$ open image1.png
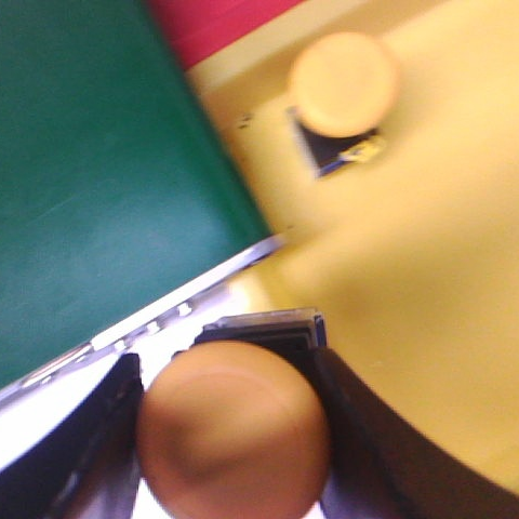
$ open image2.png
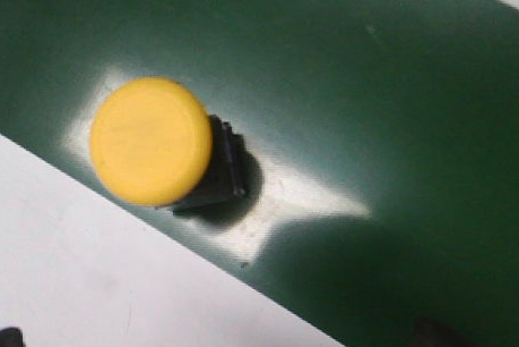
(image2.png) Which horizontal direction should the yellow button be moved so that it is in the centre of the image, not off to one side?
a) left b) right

b)

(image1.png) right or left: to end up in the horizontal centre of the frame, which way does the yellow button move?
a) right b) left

b)

